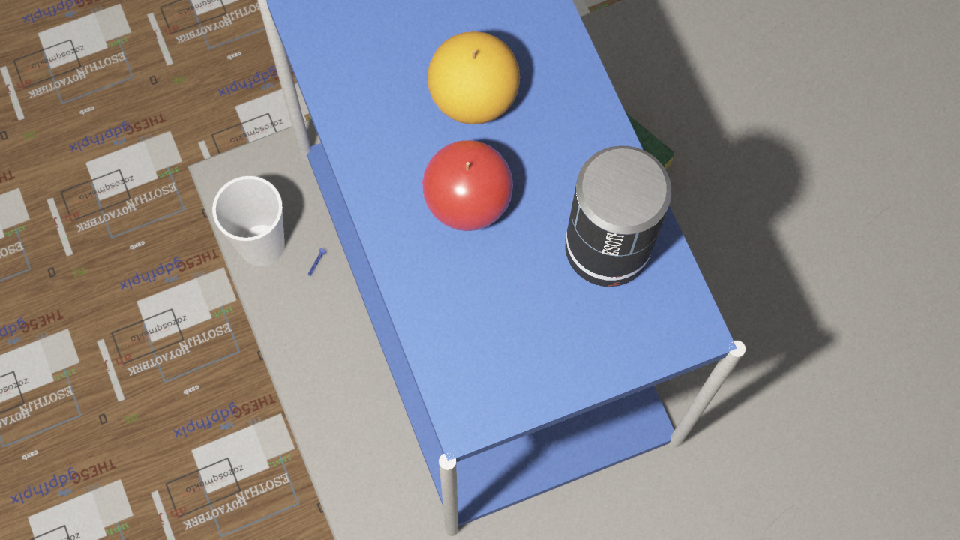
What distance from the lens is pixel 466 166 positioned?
1.016 metres

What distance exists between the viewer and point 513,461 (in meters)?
1.331

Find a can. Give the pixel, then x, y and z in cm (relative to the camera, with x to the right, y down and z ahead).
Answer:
(616, 214), at (9.3, -3.8, 94.9)

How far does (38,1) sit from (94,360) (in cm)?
66.1

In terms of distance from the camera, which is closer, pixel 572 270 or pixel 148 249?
pixel 572 270

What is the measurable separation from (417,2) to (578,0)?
1.320 m

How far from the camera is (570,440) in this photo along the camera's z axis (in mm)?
1339

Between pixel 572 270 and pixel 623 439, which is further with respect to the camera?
pixel 623 439

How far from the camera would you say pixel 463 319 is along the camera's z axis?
1051mm

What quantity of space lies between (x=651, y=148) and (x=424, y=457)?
39.1cm

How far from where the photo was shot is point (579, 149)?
1.098m

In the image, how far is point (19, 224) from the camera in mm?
2270

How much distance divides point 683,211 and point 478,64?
45.1cm

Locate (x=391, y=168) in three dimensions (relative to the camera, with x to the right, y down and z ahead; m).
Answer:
(-0.070, -0.080, 1.091)

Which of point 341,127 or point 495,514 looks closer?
point 341,127

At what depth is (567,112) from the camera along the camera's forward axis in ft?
3.636

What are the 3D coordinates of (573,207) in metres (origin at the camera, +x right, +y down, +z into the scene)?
(0.066, -0.044, 0.984)

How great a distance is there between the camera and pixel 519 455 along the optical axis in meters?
1.333
